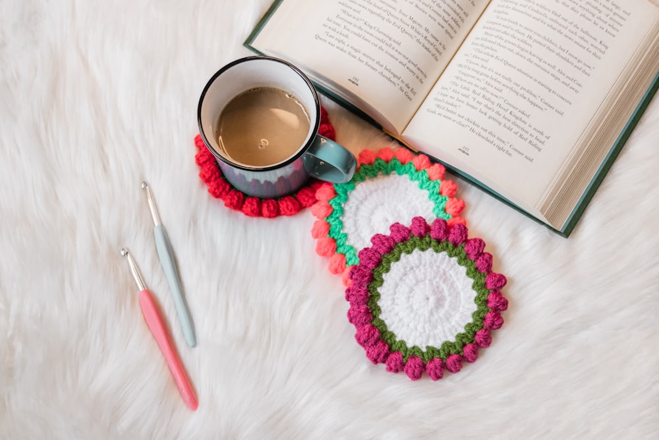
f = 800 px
depth reading for the crocheted coaster with pink bobble edge at <424, 298>: 25.6 inches
direct distance the crocheted coaster with pink bobble edge at <424, 298>–the dark rim of mug at <272, 166>: 6.5 inches
measured depth of the red crocheted coaster at <251, 201>: 26.3 inches
the spot at <323, 61> camera range: 26.1 inches
the teal crochet hook at <171, 270> z distance from camera: 26.0 inches
the red crocheted coaster at <251, 201> → the pink crochet hook at <162, 334> length: 5.2 inches
estimated depth of the pink crochet hook at <162, 334>: 25.6 inches
